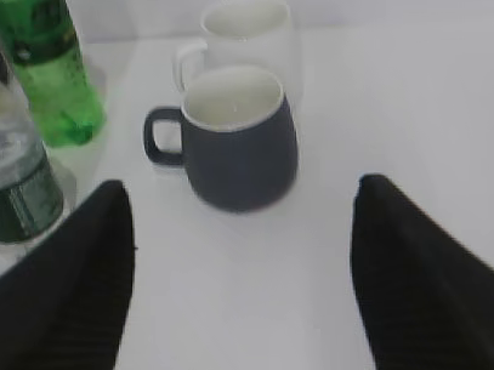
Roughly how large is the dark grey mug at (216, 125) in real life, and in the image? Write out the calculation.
Physical span ≈ 10.6 cm
Endpoints: (200, 76), (244, 210)
Span in pixels = √((244 - 200)² + (210 - 76)²) = 141 px
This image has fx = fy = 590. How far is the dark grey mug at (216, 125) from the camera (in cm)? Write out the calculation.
Depth = focal length × physical span / span in pixels = 590 × 10.6 / 141 = 44.4 cm
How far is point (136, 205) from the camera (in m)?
0.456
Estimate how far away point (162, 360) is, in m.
0.356
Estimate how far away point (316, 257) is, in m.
0.401
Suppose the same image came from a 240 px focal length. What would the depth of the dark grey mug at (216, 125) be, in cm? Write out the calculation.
Depth = focal length × physical span / span in pixels = 240 × 10.6 / 141 = 18.0 cm
